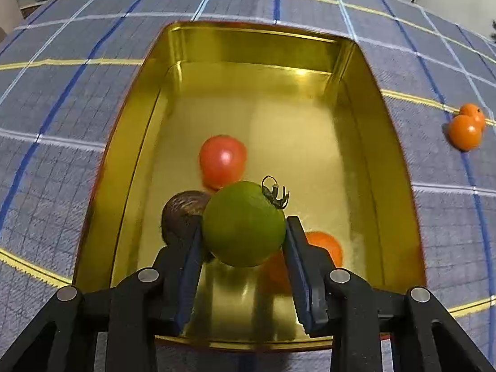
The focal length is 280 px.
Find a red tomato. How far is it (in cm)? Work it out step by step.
Pixel: (222, 154)
Endpoints: (199, 162), (245, 162)
Size in pixels = 245 - 199 = 46 px
True size ≈ 2.9 cm
Distance = focal length × true size / size in pixels = 280 × 2.9 / 46 = 17.7 cm
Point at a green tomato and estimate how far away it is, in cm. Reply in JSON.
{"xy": [242, 227], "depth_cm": 9.7}
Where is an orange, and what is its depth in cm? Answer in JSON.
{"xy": [464, 132], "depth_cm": 20.6}
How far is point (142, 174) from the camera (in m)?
0.187
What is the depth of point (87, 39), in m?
0.290
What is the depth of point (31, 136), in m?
0.202
